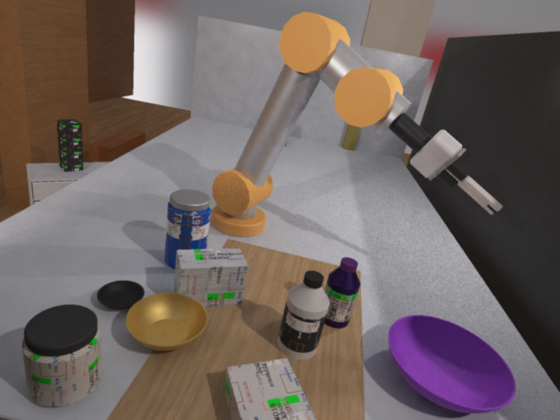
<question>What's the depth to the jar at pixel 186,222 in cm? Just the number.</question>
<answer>73.5</answer>
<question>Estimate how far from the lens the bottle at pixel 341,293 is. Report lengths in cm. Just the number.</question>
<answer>67.7</answer>
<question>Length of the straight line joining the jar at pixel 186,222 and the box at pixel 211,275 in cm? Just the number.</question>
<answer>12.4</answer>
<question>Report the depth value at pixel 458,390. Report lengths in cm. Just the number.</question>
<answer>61.7</answer>
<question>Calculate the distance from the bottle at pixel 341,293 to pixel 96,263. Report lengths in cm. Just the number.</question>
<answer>47.9</answer>
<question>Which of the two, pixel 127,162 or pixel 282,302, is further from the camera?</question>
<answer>pixel 127,162</answer>
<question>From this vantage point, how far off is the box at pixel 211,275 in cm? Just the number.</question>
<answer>67.1</answer>
